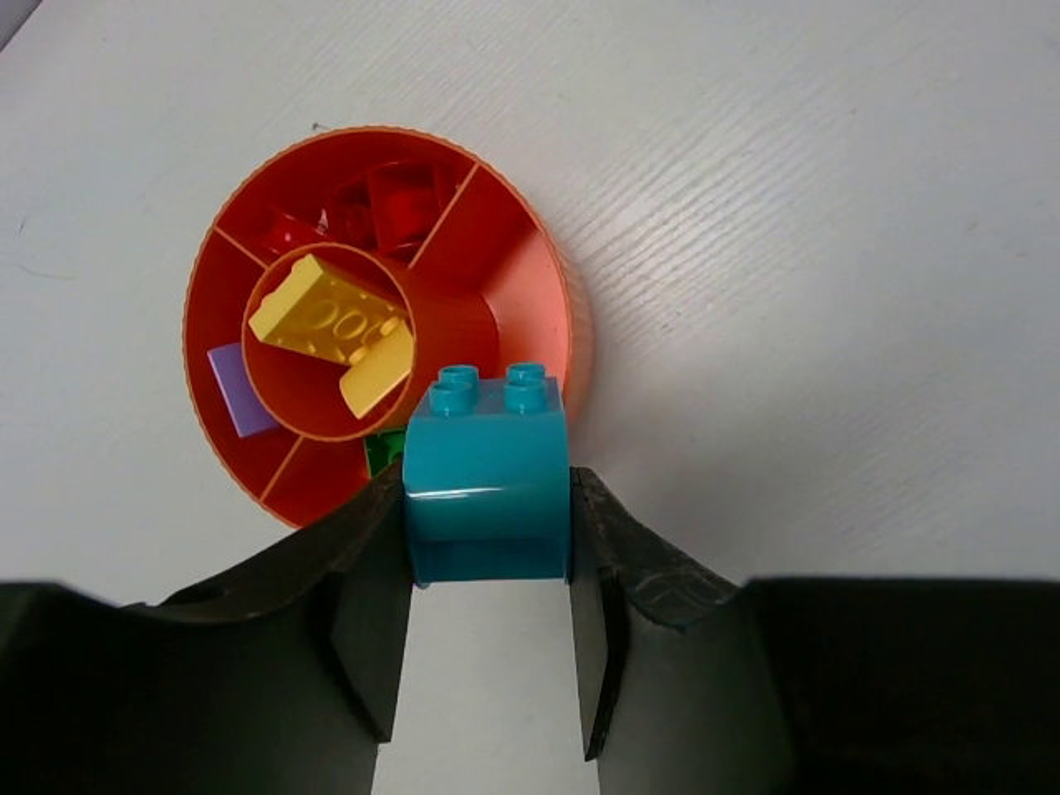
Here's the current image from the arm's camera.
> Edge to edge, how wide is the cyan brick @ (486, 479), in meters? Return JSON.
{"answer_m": 0.033}
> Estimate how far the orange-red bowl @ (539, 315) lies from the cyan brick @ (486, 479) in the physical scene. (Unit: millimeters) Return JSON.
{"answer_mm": 162}
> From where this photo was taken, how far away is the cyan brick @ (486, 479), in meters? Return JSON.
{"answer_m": 0.130}
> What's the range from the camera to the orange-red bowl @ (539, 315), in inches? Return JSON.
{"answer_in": 11.1}
